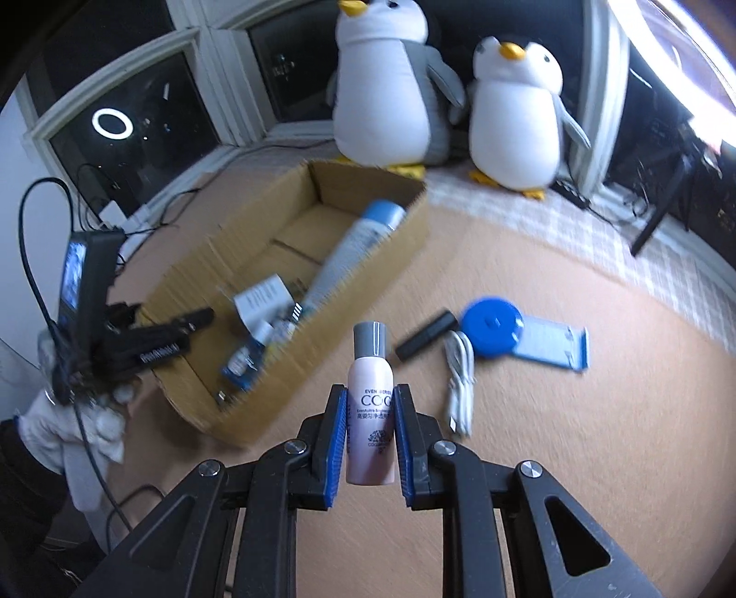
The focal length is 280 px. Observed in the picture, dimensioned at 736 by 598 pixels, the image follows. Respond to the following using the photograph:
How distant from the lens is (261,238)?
29.8 cm

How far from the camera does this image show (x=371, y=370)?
114 millimetres

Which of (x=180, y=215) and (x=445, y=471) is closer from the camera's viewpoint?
(x=445, y=471)

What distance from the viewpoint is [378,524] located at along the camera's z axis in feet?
0.501

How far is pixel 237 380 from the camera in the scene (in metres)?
0.200

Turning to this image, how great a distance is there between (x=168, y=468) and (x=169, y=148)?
65.7cm

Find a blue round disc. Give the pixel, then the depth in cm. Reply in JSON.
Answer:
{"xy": [492, 329], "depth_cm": 19.9}

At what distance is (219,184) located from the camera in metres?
0.460

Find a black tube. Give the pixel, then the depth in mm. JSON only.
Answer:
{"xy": [426, 335], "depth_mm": 208}

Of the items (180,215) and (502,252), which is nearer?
(502,252)

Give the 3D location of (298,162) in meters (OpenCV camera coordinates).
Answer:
(-0.127, -0.283, 0.443)

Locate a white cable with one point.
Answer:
(460,382)

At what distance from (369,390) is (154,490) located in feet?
0.824

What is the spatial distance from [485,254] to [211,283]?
0.286 meters

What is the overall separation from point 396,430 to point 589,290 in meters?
0.251

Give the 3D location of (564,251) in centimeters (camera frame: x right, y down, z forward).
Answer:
(21.1, -7.4, 24.8)

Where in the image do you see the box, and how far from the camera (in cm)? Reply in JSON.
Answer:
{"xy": [368, 295], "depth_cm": 22.1}

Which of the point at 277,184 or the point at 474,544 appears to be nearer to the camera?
the point at 474,544

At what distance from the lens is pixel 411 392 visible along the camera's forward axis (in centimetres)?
20.0

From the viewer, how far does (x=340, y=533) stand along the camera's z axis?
0.498ft

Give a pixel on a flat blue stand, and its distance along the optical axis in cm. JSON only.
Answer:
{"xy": [552, 343], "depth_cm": 19.5}

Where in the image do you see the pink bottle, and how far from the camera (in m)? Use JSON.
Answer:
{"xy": [370, 414], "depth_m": 0.105}

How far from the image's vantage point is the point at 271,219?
0.297 m
